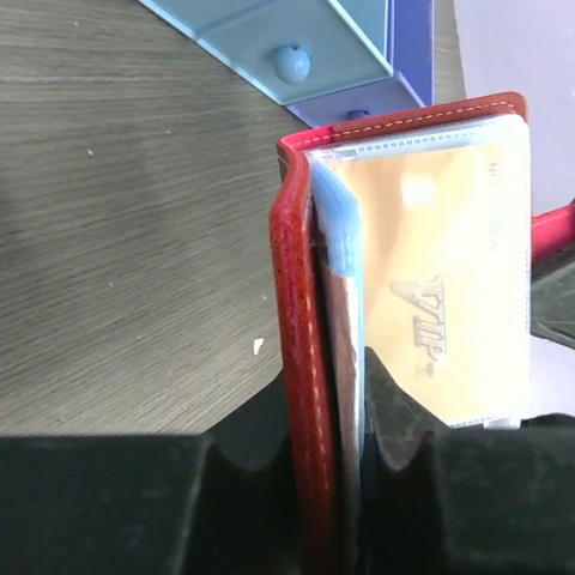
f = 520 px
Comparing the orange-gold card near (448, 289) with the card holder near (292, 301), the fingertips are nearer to the orange-gold card.
